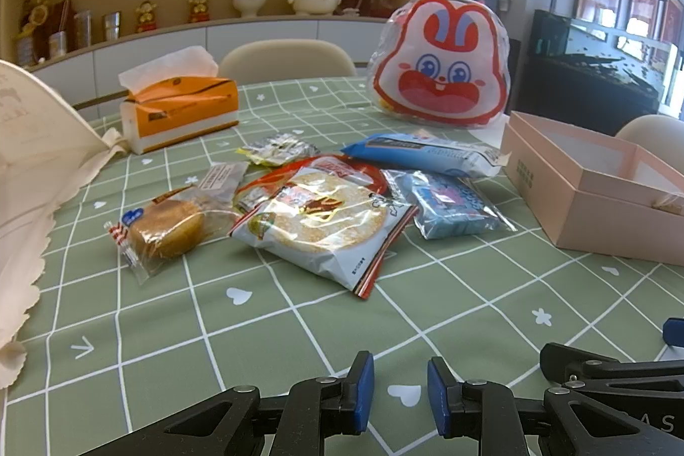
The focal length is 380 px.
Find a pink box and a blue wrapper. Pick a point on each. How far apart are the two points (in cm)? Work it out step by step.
Pink box: pixel (599, 194), depth ≈ 25.1 cm
Blue wrapper: pixel (410, 151), depth ≈ 30.4 cm
Difference in the image plane ≈ 14.8 cm
Depth difference = 30.4 - 25.1 = 5.3 cm
Total distance = sqrt(difference in the image plane^2 + depth difference^2) = sqrt(14.8^2 + 5.3^2) = 15.7 cm
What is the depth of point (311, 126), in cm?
47.3
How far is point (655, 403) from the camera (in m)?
0.094
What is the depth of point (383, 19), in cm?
126.0
